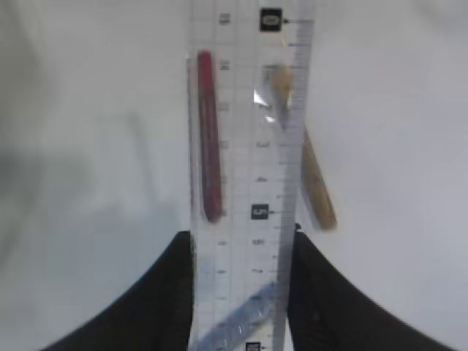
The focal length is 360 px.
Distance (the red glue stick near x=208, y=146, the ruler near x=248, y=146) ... 1.2 cm
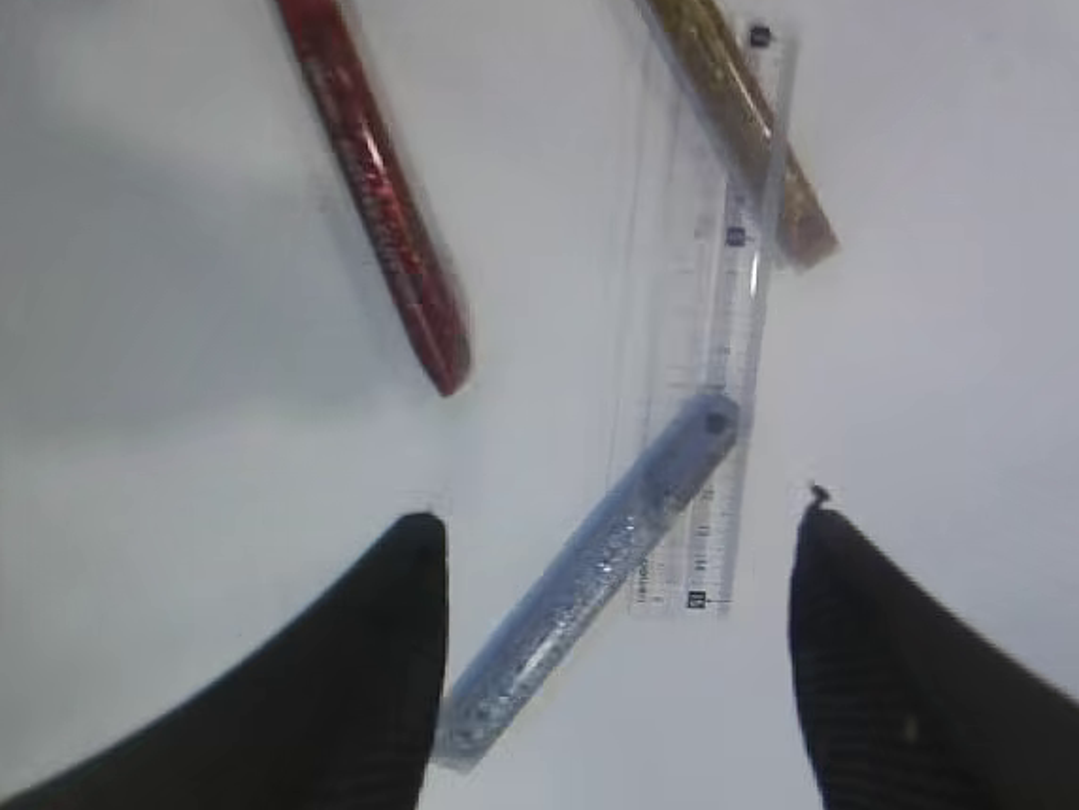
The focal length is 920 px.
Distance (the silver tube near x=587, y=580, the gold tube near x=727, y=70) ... 14.2 cm
